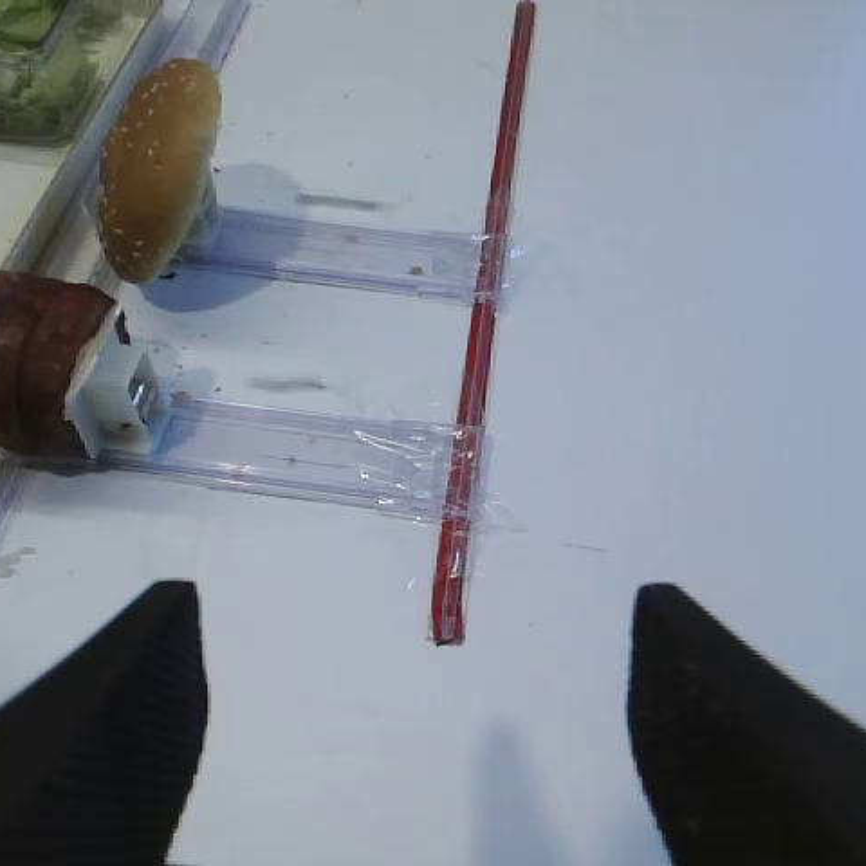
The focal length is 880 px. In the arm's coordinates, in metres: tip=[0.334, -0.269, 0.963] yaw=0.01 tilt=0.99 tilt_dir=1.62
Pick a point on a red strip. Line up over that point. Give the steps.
Red strip: at (451, 572)
Where the gripper would land: (441, 855)
Error right in the picture ≈ 0.004 m
Error up in the picture ≈ 0.089 m
Picture right, in the arm's axes = (cos(yaw), sin(yaw)) = (cos(0.01), sin(0.01)) = (1.000, 0.010)
Picture up, in the arm's axes = (-sin(yaw), cos(yaw)) = (-0.010, 1.000)
Move = error right · picture right + error up · picture up = 0.004 · (1.000, 0.010) + 0.089 · (-0.010, 1.000) = (0.003, 0.089) m
Target = tip + move = (0.334, -0.269) + (0.003, 0.089) = (0.337, -0.180) m
Length of the move = √(0.003² + 0.089²) = 0.089 m
Already lined up (within 0.02 m)? 0.089 ≥ 0.02, so no
